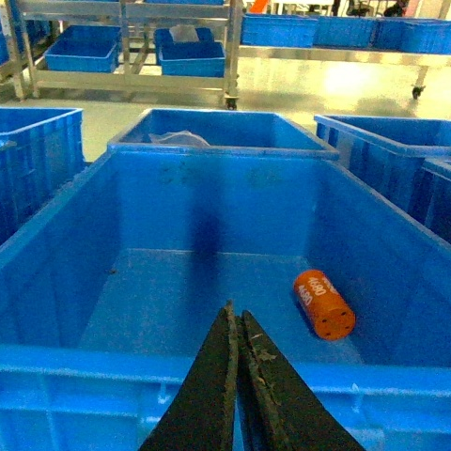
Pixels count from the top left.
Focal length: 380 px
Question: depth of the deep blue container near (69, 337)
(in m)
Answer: About 0.362 meters.

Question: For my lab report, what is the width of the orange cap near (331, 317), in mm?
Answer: That'd be about 41 millimeters.

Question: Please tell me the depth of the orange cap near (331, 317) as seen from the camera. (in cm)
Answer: Maybe 39.6 centimeters.

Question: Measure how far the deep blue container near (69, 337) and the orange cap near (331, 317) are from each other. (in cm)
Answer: I'd say 26.8 centimeters.

